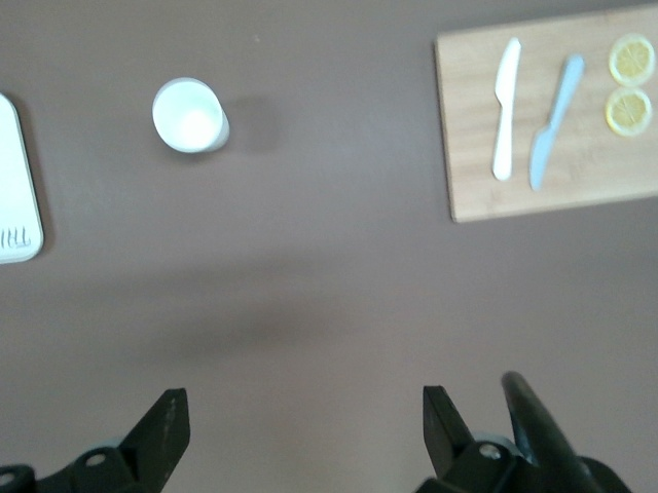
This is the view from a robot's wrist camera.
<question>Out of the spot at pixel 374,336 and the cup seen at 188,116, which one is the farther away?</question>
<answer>It's the spot at pixel 374,336.</answer>
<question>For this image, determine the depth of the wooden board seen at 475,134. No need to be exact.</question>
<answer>Close to 52 centimeters.</answer>
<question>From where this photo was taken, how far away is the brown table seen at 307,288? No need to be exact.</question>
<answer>It's roughly 55 centimeters from the lens.</answer>
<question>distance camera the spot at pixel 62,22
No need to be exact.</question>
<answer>50 centimeters, roughly.</answer>
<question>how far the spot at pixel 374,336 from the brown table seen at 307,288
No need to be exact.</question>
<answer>Just about 12 centimeters.</answer>
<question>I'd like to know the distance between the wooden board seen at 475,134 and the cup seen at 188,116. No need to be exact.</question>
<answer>About 36 centimeters.</answer>
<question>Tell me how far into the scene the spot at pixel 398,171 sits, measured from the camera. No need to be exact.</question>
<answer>53 centimeters, roughly.</answer>
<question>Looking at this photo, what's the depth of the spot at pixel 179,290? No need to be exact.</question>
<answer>I'd estimate 55 centimeters.</answer>
